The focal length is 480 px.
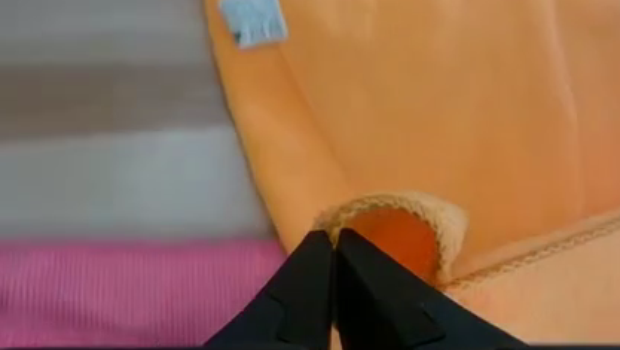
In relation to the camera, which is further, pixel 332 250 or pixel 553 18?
pixel 553 18

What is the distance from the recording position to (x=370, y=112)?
210mm

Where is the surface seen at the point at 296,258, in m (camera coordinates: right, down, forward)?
(-0.003, 0.015, 0.089)

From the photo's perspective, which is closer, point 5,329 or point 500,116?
point 5,329

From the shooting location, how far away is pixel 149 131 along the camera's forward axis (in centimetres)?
18.9

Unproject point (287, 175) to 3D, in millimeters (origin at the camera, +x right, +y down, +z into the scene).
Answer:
(-9, 0, 191)

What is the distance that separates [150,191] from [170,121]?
0.096 ft

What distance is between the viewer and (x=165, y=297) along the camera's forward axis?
0.572 ft

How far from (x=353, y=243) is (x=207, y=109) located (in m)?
0.12

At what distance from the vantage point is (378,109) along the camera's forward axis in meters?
0.21

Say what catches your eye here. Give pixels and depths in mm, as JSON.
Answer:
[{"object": "white care tag", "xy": [252, 17], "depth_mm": 199}]

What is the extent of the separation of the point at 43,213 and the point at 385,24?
0.536 feet

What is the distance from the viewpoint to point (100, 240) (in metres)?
0.18

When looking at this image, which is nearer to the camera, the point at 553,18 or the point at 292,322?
the point at 292,322

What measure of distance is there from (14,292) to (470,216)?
183mm

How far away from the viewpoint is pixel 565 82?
0.788 feet

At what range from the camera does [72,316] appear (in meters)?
0.17

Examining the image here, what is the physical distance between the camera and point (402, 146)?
0.21 m
